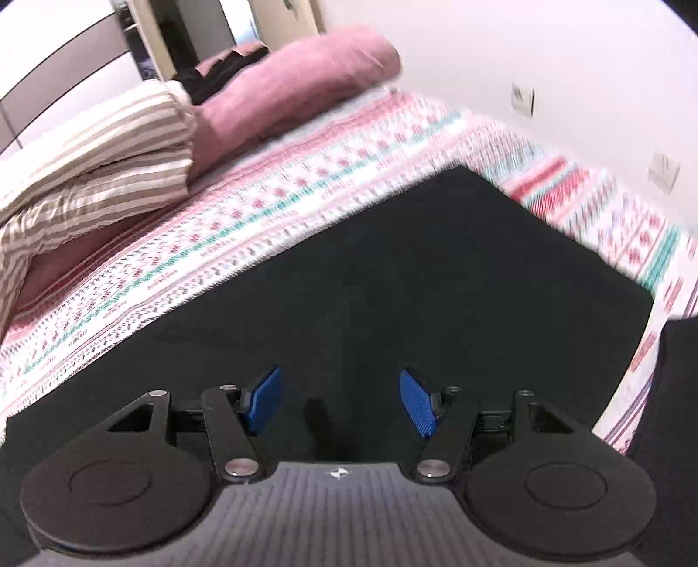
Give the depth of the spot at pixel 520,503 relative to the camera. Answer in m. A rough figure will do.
about 0.04 m
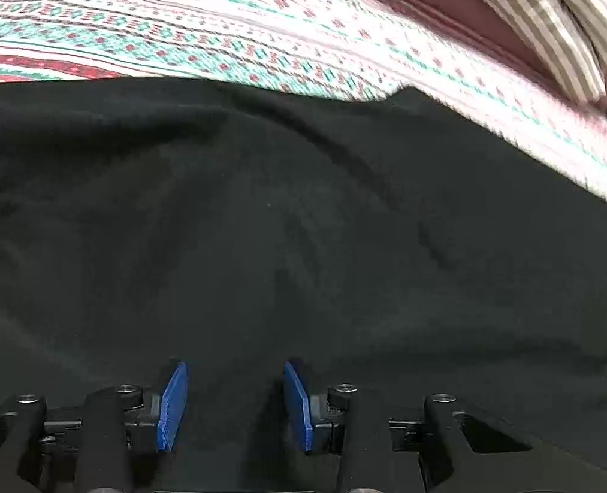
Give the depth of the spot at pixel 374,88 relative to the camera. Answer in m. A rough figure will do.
about 0.33 m
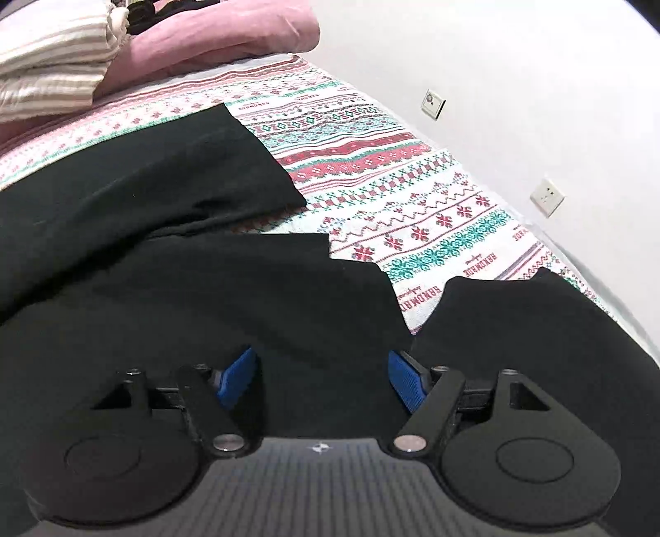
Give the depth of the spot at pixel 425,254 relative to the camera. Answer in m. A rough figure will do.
about 0.23 m
